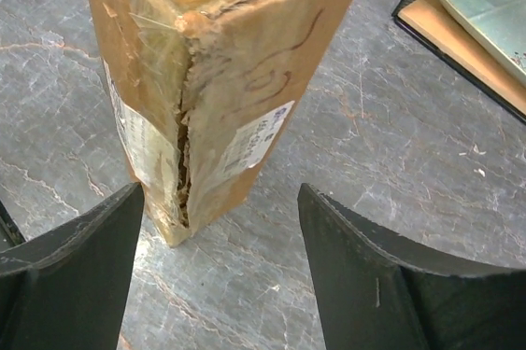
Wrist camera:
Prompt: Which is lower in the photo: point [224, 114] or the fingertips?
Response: The fingertips.

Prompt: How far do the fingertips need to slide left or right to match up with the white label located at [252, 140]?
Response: 16 millimeters to the right.

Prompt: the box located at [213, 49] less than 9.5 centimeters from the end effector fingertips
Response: Yes.

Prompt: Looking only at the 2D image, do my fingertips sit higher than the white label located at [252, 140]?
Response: No.

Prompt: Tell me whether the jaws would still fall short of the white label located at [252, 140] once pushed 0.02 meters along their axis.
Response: Yes.

